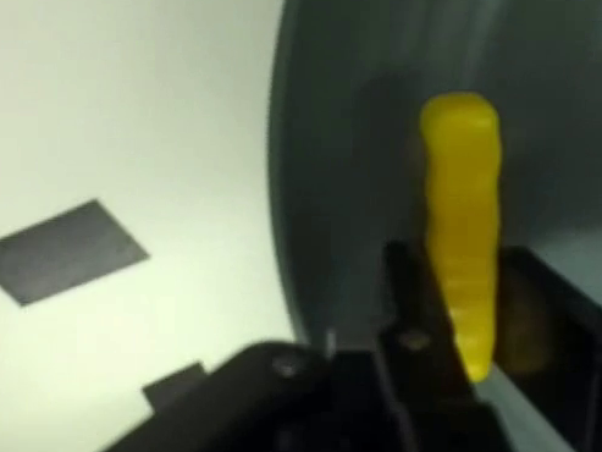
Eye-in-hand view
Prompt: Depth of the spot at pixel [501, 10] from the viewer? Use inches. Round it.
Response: It's 7 inches away.

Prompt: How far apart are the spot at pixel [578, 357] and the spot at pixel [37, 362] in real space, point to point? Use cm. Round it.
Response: approx 14 centimetres

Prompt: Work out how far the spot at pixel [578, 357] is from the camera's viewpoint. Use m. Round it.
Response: Estimated at 0.13 metres.

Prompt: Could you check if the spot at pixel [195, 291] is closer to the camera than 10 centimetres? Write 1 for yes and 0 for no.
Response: 0

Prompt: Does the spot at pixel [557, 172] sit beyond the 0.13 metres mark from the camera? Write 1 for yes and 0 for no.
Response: 1

